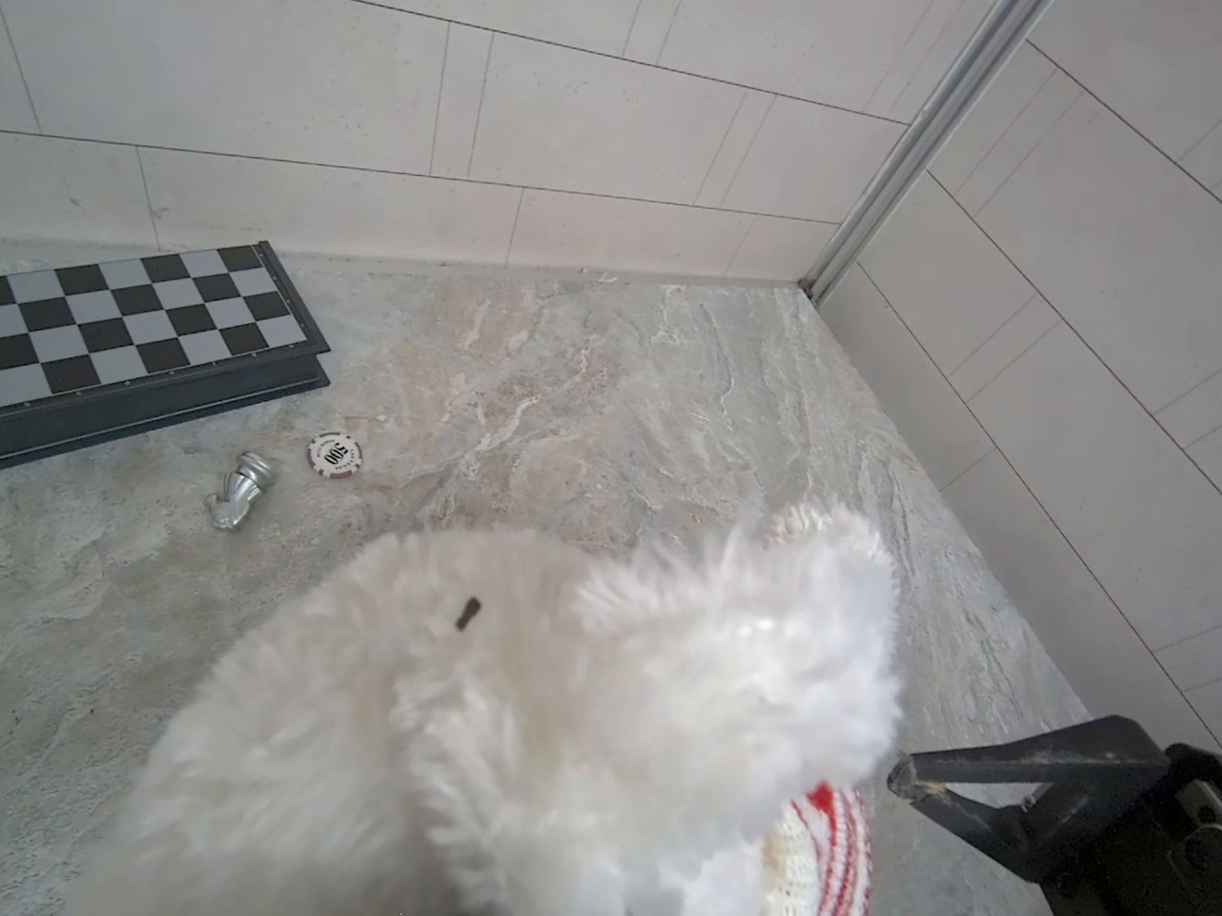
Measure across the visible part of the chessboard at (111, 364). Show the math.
Actual size ≈ 12.5 cm
Opposite edges: (86, 265), (129, 432)
Size in pixels = √((129 - 86)² + (432 - 265)²) = 172 px
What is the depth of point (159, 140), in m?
0.493
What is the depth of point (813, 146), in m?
0.706
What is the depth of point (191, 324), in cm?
46.1
